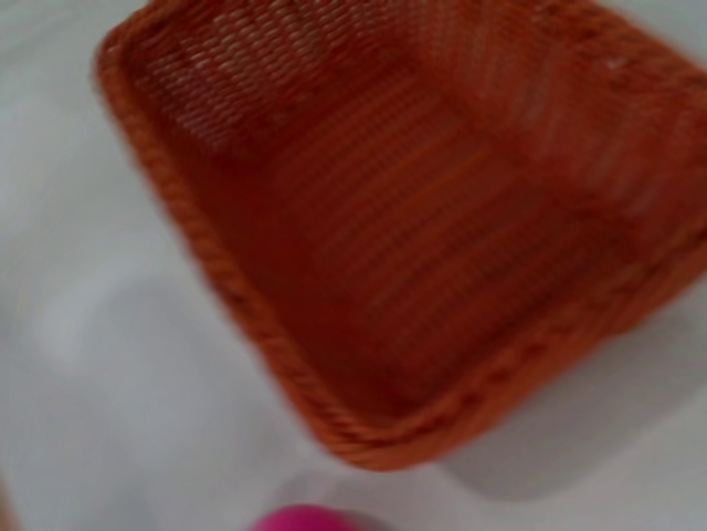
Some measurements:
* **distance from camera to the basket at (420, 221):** 35.8 centimeters.
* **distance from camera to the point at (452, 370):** 31.5 centimeters.
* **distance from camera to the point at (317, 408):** 24.7 centimeters.
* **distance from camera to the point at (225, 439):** 34.0 centimeters.
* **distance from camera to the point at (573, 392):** 30.3 centimeters.
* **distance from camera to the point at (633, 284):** 24.3 centimeters.
